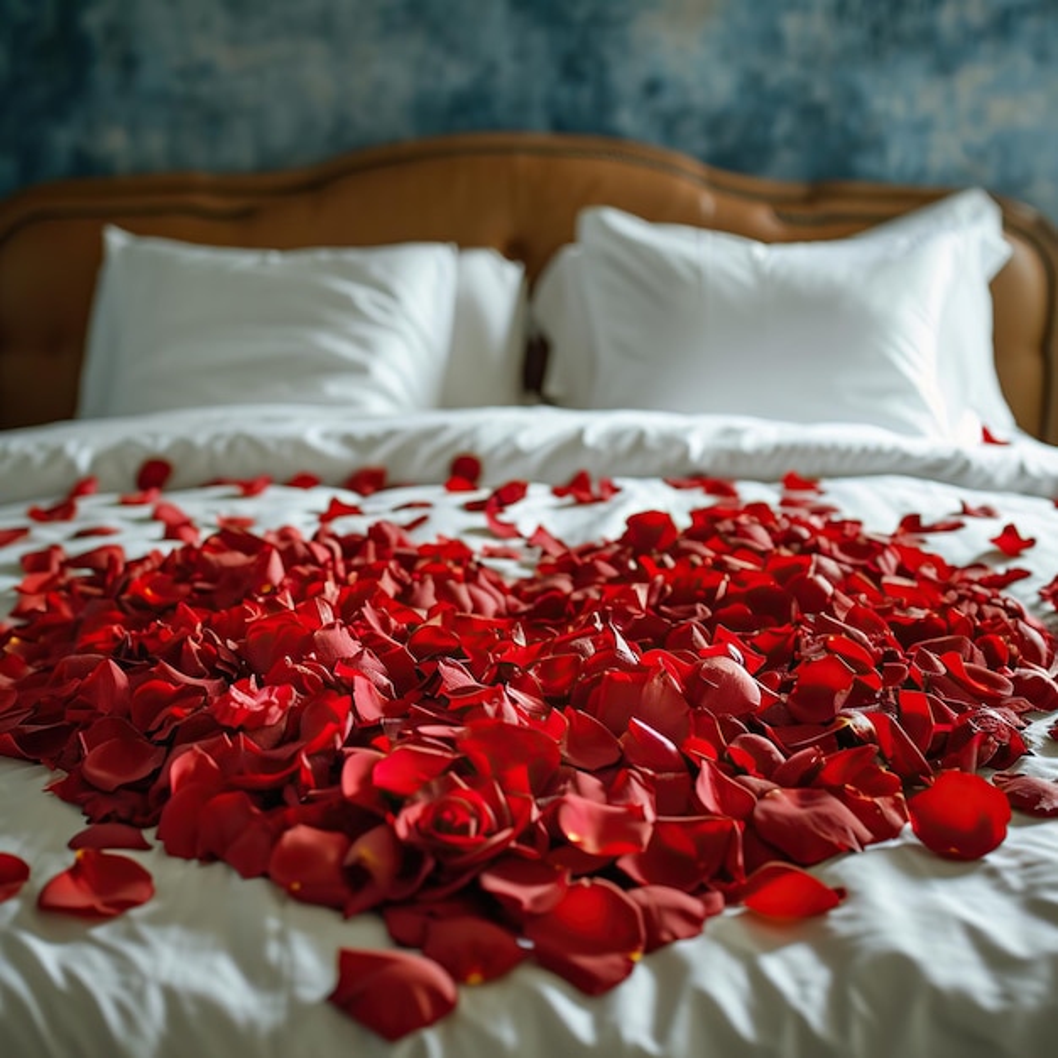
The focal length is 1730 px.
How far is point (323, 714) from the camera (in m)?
0.922
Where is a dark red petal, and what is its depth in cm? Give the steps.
Pixel: (392, 991)
Endpoints: (338, 982), (455, 1001)
Apparent size = √((455 − 338)² + (1001 − 982)²) = 119 px
Real size ≈ 5.5 cm
Distance = focal length × real size / apparent size = 1730 × 5.5 / 119 = 80.0 cm
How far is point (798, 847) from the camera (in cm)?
87.6
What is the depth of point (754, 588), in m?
1.083
